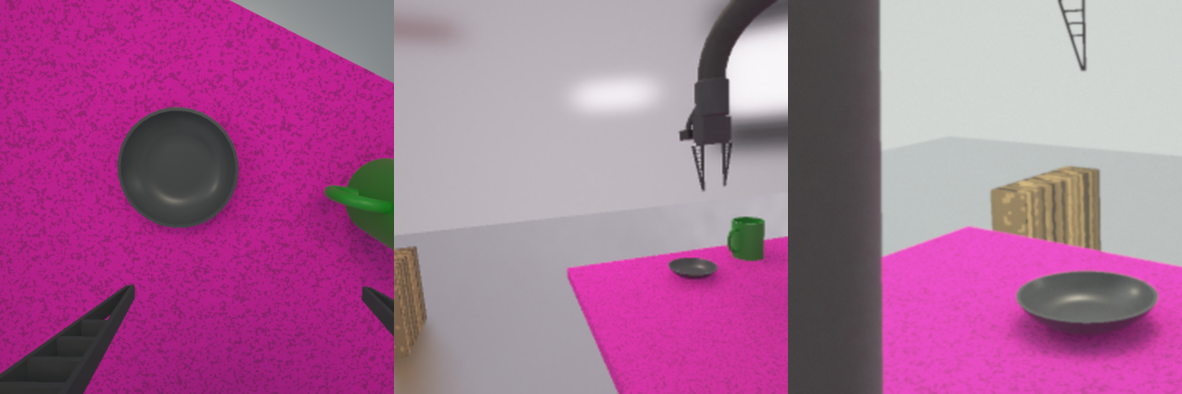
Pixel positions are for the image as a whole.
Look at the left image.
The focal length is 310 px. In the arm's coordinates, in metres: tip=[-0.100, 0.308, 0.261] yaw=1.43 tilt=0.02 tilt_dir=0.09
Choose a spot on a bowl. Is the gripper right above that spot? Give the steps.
Bowl: at (177, 167)
Going straight down, the gripper lands at: (230, 193)
Error right in the picture ≈ -0.050 m
Error up in the picture ≈ 0.027 m
Picture right, in the arm's axes = (cos(yaw), sin(yaw)) = (cos(1.43), sin(1.43)) = (0.140, 0.990)
Picture up, in the arm's axes = (-sin(yaw), cos(yaw)) = (-0.990, 0.140)
Move = error right · picture right + error up · picture up = -0.050 · (0.140, 0.990) + 0.027 · (-0.990, 0.140) = (-0.034, -0.046) m
Goal = tip + move = (-0.100, 0.308) + (-0.034, -0.046) = (-0.134, 0.262) m
Length of the move = √((-0.034)² + (-0.046)²) = 0.057 m
Lined up (within 0.02 m)? 0.057 ≥ 0.02, so no
